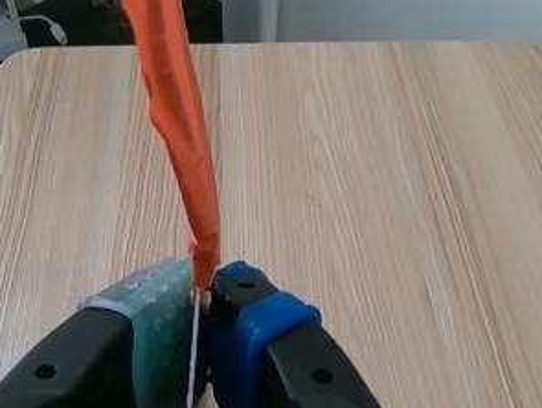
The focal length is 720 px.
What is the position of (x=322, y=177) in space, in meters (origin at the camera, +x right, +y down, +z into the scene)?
(0.042, -0.021, 0.594)

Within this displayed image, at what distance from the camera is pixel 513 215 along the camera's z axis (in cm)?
56.4

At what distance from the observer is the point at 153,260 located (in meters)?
0.526

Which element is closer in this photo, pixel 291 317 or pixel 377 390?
pixel 291 317

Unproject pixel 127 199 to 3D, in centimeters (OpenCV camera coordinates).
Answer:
(-11.3, -0.3, 57.2)

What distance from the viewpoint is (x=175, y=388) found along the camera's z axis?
114 millimetres

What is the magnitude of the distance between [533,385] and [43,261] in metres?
0.351

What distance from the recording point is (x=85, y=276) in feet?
1.687

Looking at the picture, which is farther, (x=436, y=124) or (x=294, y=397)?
(x=436, y=124)

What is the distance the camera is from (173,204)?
1.861 ft

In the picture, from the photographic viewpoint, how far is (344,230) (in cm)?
55.1

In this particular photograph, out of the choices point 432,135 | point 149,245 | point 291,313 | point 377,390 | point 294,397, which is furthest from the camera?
point 432,135

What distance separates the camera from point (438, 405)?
44.2 centimetres

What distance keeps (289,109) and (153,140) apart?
0.125 m

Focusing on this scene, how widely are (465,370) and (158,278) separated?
15.24 inches

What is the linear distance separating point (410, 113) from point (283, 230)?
0.618ft

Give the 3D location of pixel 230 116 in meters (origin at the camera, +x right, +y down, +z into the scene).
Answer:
(-0.036, -0.076, 0.648)

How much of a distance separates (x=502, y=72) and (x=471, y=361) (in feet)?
1.126

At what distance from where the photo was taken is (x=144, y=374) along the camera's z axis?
103mm

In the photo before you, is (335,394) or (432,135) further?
(432,135)

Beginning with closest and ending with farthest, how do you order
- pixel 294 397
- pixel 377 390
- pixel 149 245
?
pixel 294 397 → pixel 377 390 → pixel 149 245

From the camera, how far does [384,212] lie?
56.6 centimetres

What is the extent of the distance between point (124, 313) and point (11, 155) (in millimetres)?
546
